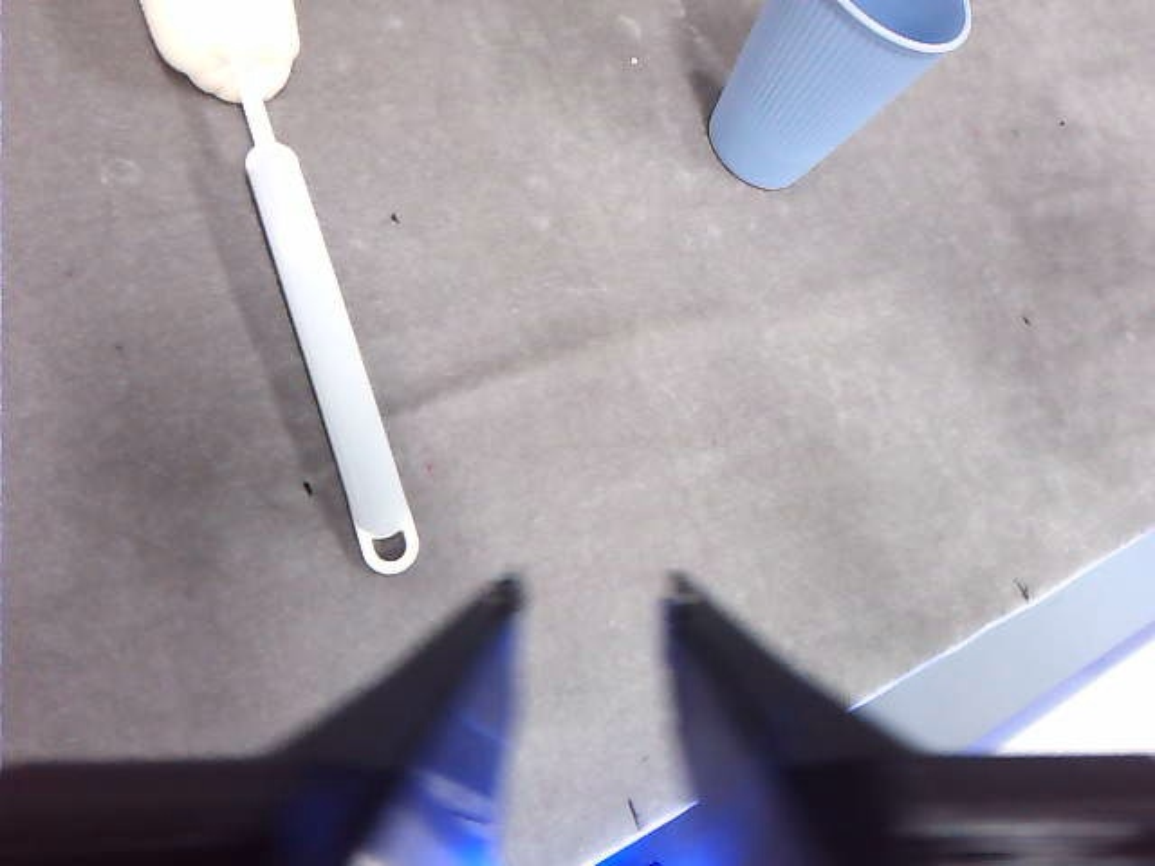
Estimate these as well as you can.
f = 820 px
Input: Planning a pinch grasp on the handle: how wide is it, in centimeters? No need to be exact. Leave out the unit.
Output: 2
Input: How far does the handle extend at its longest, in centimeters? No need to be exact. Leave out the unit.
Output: 17
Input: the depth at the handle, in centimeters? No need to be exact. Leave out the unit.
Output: 28
